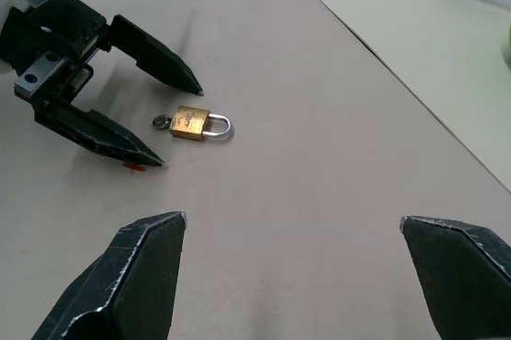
Checking: how far is the brass padlock from my camera right now?
Answer: It's roughly 0.250m from the lens.
Sanity check: how long is the brass padlock really?
Answer: It's 0.056m long.
